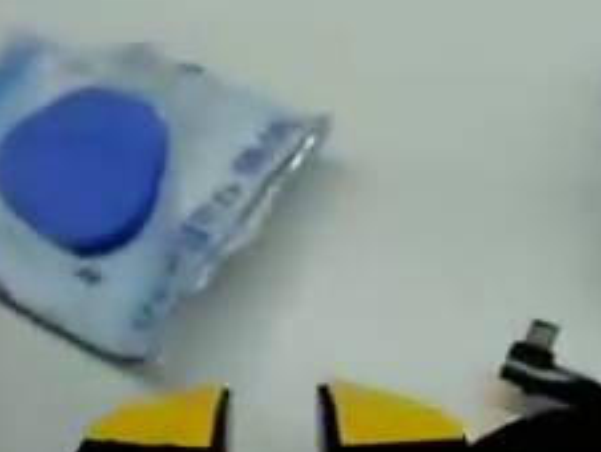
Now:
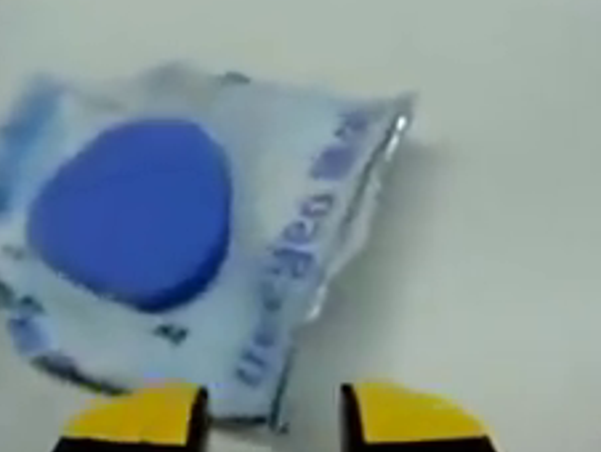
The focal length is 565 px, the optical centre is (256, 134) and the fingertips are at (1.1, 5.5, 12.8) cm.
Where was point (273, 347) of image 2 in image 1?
[163, 304]
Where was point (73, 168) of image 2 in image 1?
[38, 118]
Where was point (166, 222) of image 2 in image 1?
[104, 182]
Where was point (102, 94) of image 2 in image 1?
[78, 58]
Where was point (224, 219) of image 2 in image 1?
[152, 190]
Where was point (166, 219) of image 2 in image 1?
[104, 179]
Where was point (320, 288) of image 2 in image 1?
[210, 265]
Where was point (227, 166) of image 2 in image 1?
[166, 145]
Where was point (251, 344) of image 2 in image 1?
[148, 299]
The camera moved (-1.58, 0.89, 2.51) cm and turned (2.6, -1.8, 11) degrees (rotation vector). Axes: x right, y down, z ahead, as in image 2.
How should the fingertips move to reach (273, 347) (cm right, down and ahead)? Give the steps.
Same point in image 1: (163, 304)
Lens distortion: small
Corrected for the turn = (163, 304) rotated by (-2.6, 1.8, -11) degrees = (217, 345)
Shift in x = 217 - 273 = -56 px
Pixels from centre = 217 - 256 = -39 px
Depth = (focal length · move right - pixels from centre · move ahead) / shift = (565 · (-1.58) - (-39) · 2.51) / (-56) = (-892.7 - (-97.89)) / (-56) = -794.81 / (-56) = 14.2 cm
Right of the camera ≈ 0.4 cm
Down from the camera ≈ 5.7 cm
Offset = (right, down, depth) - fingertips = (0.4, 5.7, 14.2) - (1.1, 5.5, 12.8) = (-0.7, 0.2, 1.4) cm
Would closing now pinch that exact spot? maybe
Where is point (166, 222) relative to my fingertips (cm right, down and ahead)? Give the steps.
Same point in image 1: (104, 182)
Lens distortion: too large to triangulate
Depth by eye ≈ 18.8 cm
Right of the camera = (x - centre x) · depth / focal length = (166 - 256) · 18.8 / 565 = -3.0 cm
Down from the camera = (y - centre y) · depth / focal length = (222 - 134) · 18.8 / 565 = 2.9 cm
Offset = (right, down, depth) - fingertips = (-3.0, 2.9, 18.8) - (1.1, 5.5, 12.8) = (-4.1, -2.6, 6.0) cm
Would closing now pinch that exact spot? no
